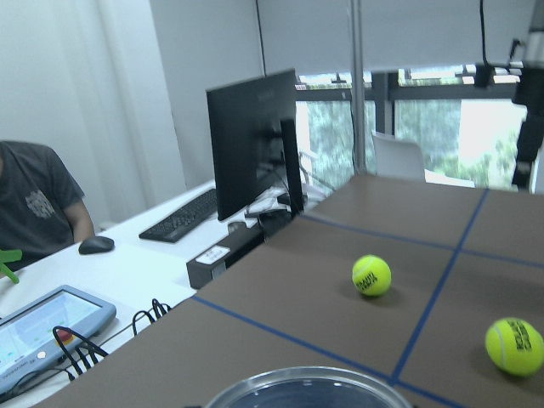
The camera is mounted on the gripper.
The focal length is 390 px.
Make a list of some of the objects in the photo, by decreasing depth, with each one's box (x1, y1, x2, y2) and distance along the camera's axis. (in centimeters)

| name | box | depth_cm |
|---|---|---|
| black keyboard | [139, 189, 217, 242] | 128.6 |
| black computer mouse | [78, 235, 115, 255] | 119.1 |
| green plastic object | [0, 250, 22, 284] | 106.1 |
| black computer monitor | [207, 70, 303, 220] | 104.7 |
| black rectangular box | [186, 224, 264, 289] | 93.0 |
| yellow tennis ball | [352, 254, 392, 296] | 67.9 |
| yellow tennis ball | [485, 318, 544, 377] | 50.2 |

